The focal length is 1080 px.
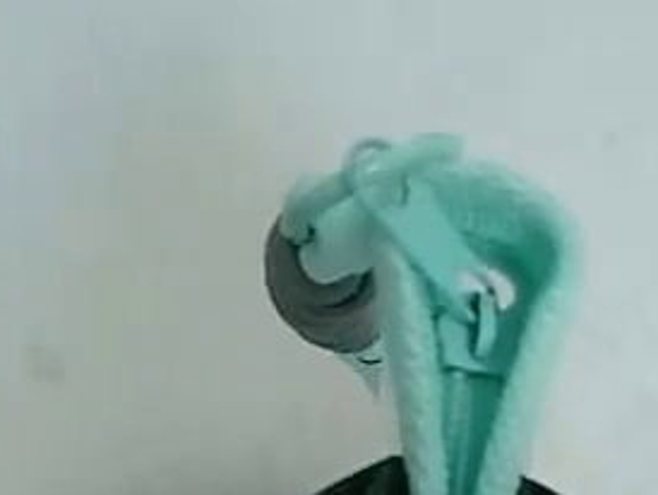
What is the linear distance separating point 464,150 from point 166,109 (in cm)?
9.3

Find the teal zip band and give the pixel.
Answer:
(450, 400)

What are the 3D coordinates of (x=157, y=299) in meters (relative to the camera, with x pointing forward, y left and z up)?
(0.333, 0.050, -0.016)

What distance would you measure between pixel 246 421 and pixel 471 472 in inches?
7.42

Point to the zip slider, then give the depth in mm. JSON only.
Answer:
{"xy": [474, 308], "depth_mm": 139}

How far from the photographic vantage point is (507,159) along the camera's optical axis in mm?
317

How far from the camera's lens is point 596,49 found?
318 mm

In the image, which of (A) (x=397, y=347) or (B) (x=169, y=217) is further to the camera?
(B) (x=169, y=217)

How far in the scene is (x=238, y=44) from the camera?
0.346 m

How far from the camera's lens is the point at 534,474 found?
295 millimetres

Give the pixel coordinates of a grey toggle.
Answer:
(318, 279)

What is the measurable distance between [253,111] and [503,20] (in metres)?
0.081

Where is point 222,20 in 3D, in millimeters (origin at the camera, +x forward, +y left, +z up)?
(349, 32, 70)

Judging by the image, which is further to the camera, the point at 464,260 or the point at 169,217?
the point at 169,217

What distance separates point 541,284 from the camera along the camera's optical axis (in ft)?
0.460

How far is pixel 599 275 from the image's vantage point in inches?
11.93

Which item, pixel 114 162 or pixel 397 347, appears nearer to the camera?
pixel 397 347

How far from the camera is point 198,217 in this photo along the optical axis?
336mm

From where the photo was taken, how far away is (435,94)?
12.89 inches

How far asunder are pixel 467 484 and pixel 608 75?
20.8 cm
